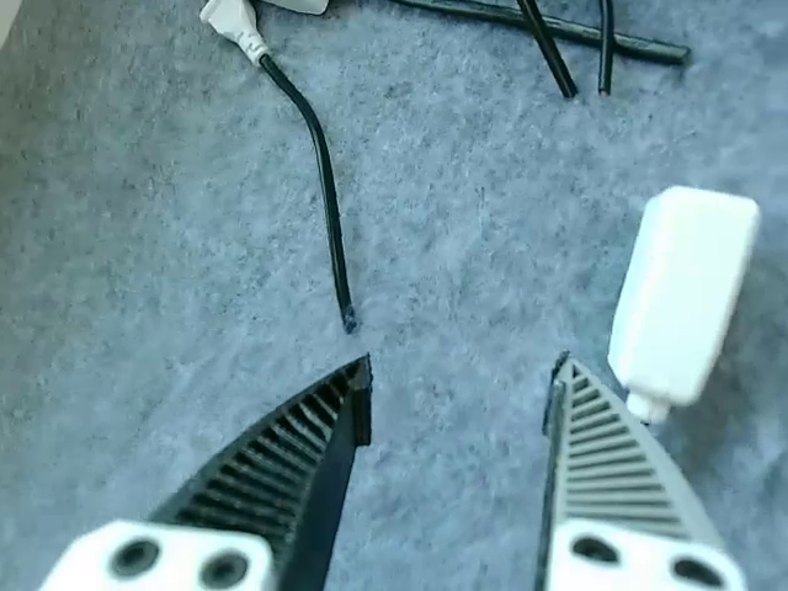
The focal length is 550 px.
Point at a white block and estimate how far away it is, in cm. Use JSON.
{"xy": [681, 293], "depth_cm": 13.2}
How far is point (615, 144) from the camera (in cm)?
15.7
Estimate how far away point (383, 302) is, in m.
0.190
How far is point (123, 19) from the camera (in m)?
0.262
